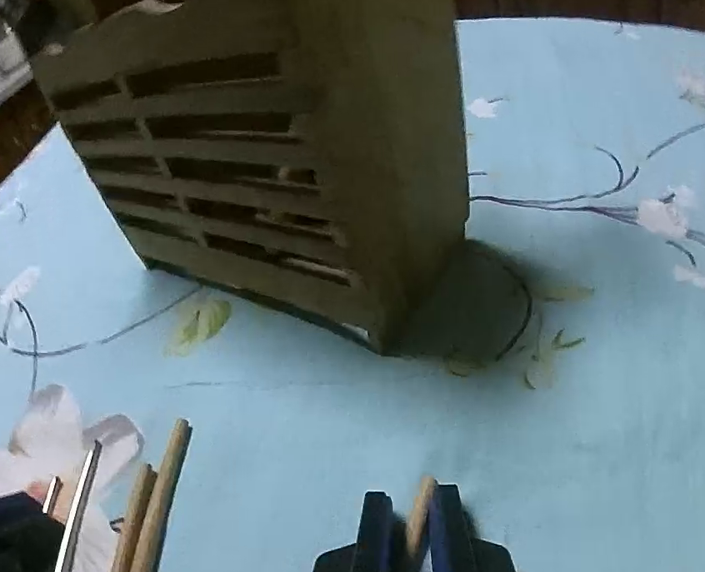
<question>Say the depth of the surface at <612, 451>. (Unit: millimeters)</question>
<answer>116 mm</answer>
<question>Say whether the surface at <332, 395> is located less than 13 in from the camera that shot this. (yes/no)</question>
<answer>yes</answer>
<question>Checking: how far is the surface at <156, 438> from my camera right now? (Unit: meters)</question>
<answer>0.157 m</answer>
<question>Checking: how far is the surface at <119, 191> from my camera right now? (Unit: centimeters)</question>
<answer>19.8 cm</answer>
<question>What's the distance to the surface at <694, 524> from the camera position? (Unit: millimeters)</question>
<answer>95 mm</answer>
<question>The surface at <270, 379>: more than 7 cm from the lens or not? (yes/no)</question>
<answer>yes</answer>
